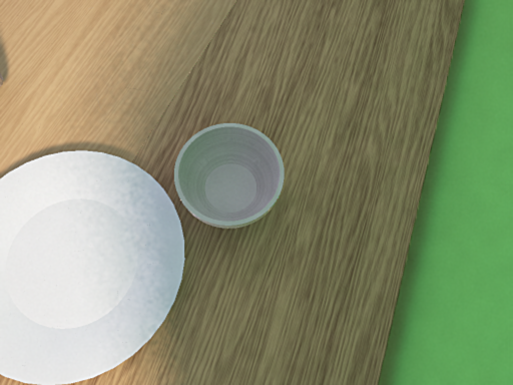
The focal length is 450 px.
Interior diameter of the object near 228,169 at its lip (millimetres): 97 millimeters
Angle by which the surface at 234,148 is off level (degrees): 52°
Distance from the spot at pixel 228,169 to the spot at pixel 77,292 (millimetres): 190 millimeters
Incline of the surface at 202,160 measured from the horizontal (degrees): 51°
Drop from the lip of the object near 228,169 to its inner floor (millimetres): 43 millimeters
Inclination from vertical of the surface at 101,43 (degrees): 90°
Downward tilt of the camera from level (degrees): 71°
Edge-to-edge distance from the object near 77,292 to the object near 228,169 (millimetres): 13 millimeters
